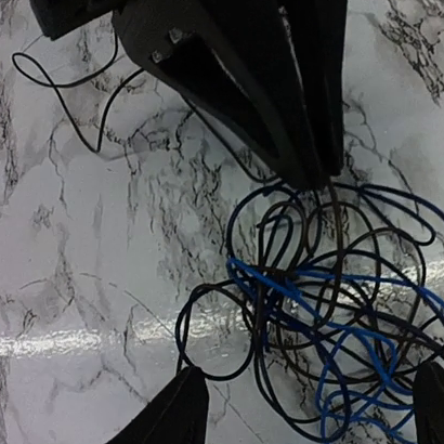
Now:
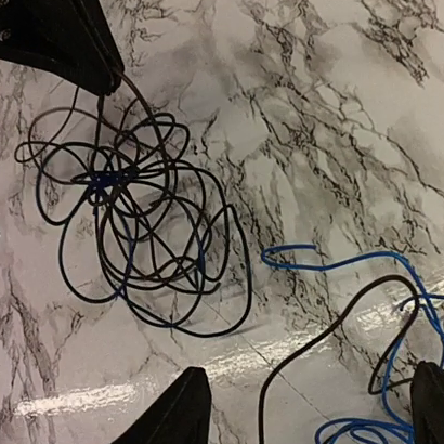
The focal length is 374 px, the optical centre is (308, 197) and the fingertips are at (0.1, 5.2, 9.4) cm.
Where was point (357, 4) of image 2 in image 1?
out of view
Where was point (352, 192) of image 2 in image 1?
[340, 222]
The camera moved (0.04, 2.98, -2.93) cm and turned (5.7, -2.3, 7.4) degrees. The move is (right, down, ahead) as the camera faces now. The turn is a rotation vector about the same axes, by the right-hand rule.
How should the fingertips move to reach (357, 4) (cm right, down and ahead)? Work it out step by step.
Same point in image 1: out of view, so can't triangulate
Estimated depth ≈ 25.8 cm
Right of the camera ≈ 3.8 cm
Down from the camera ≈ -14.7 cm
Offset = (right, down, depth) − fingertips = (3.8, -14.7, 25.8) − (0.1, 5.2, 9.4) = (3.7, -19.9, 16.4) cm
Would the fingertips close on that exact spot? no
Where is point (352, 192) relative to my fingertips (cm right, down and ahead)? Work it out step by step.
Same point in image 1: (340, 222)
Lens distortion: small
With the camera's turn undone = (340, 222) rotated by (-5.7, 2.3, -7.4) degrees = (361, 254)
Disparity in y = 254 − 192 = 62 px
Pixels from centre = 254 − 197 = 57 px
Depth = (focal length × move down − pixels from centre × move ahead) / disparity = (374 × 2.98 − 57 × (-2.93)) / 62 = (1114.52 − (-167.01)) / 62 = 1281.53 / 62 = 20.7 cm
Right of the camera = (x − centre x) × depth / focal length = (352 − 308) × 20.7 / 374 = 2.4 cm
Down from the camera = (y − centre y) × depth / focal length = (192 − 197) × 20.7 / 374 = -0.3 cm
Offset = (right, down, depth) − fingertips = (2.4, -0.3, 20.7) − (0.1, 5.2, 9.4) = (2.3, -5.5, 11.3) cm
Would the fingertips close on that exact spot? no
